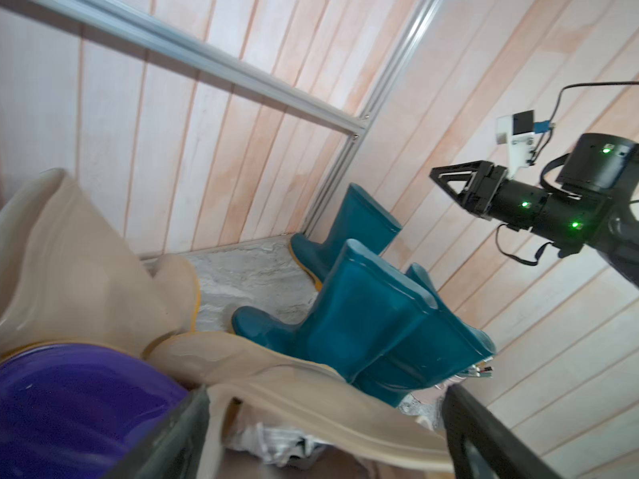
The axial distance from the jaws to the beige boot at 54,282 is 11.2 cm.
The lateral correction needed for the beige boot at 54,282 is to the left.
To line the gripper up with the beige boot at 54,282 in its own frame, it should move 21.2 cm left and 3.0 cm down.
